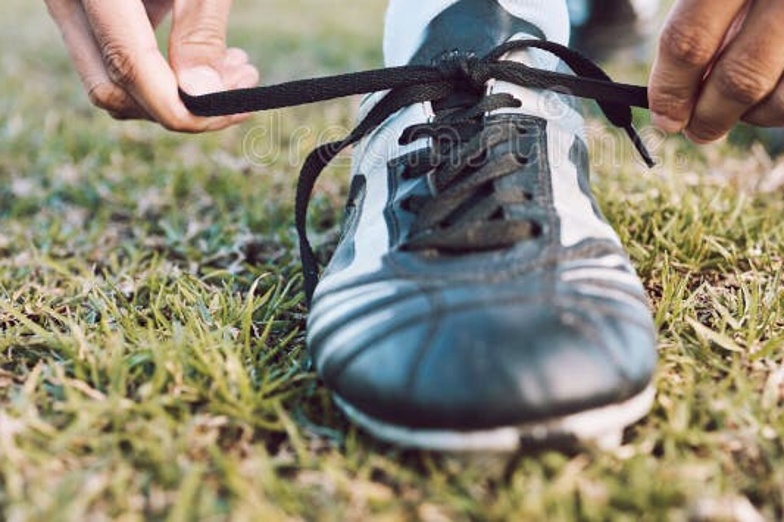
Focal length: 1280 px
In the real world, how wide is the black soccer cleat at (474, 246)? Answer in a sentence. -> I'd estimate 9.4 cm.
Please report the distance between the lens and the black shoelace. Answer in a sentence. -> It's 45.0 cm away.
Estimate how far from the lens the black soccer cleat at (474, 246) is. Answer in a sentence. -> The camera is 39.9 cm from the black soccer cleat at (474, 246).
